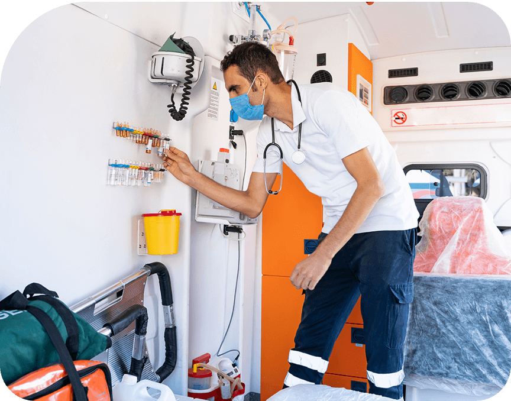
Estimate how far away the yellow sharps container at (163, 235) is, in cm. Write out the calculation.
Edges: (161, 209), (161, 254)
Actual size ≈ 22.9 cm
Size in the image = 254 - 209 = 45 px
Focal length ≈ 440 px
Distance = focal length * actual size / size in the image = 440 * 22.9 / 45 = 223.9 cm
